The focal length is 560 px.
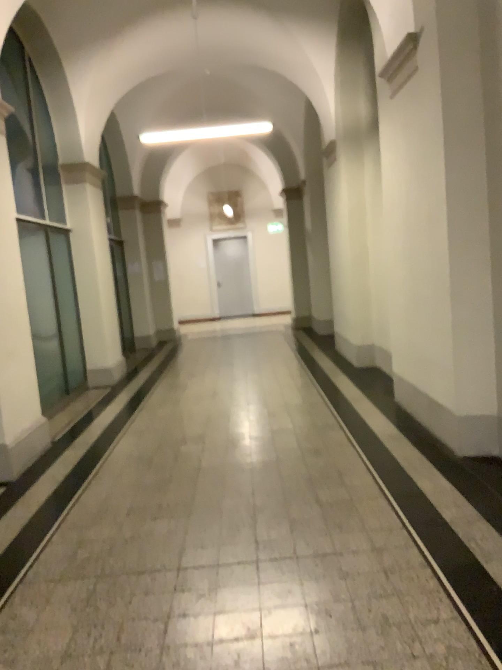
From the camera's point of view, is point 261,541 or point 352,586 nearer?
point 352,586

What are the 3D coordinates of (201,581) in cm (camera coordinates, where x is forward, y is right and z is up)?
(270, -23, -121)

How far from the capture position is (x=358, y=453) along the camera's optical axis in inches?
168

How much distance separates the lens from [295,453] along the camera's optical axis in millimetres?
4379

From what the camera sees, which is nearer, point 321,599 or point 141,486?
point 321,599

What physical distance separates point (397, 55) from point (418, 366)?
252cm

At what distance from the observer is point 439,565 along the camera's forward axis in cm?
264

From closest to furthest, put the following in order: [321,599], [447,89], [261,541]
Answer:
[321,599] → [261,541] → [447,89]

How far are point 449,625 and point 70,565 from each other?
1897 millimetres

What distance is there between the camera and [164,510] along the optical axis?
3.55 m

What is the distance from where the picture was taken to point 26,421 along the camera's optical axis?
473cm

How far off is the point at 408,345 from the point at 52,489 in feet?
10.2

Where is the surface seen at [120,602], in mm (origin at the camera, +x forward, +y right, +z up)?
(2596, -597, -1263)

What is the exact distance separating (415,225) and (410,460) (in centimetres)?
183

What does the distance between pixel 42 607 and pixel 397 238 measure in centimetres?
388

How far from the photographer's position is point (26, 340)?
4836 millimetres

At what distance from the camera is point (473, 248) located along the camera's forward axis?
3.81 meters

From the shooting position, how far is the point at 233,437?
4.90 meters

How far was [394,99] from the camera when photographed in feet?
15.5

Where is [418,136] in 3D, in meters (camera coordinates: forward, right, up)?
(4.20, 1.25, 1.43)

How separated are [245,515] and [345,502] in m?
0.61

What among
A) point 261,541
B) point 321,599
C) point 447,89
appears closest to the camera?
point 321,599

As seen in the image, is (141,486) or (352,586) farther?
(141,486)
